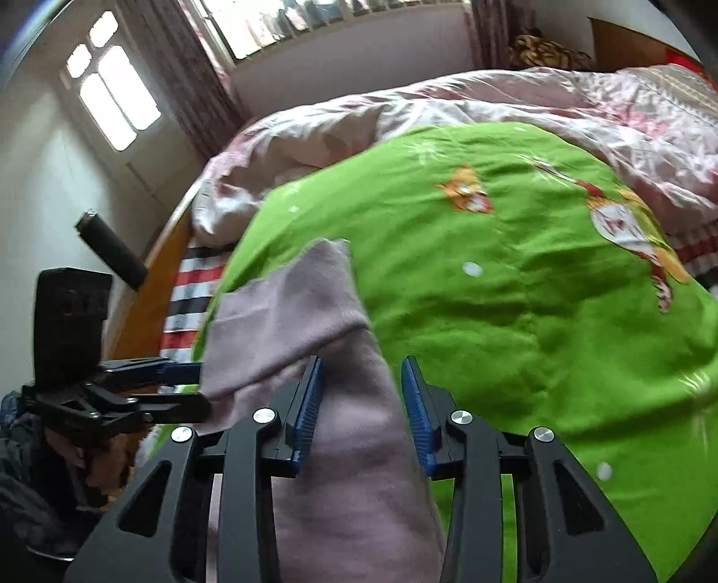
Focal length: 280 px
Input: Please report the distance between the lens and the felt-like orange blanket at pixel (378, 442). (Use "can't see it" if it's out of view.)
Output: can't see it
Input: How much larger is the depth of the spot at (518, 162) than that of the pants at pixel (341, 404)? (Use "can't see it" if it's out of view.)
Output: 2.6 inches
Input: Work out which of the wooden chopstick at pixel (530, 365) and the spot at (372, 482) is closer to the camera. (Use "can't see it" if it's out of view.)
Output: can't see it
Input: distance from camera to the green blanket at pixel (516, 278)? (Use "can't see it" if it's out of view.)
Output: 5.9 inches
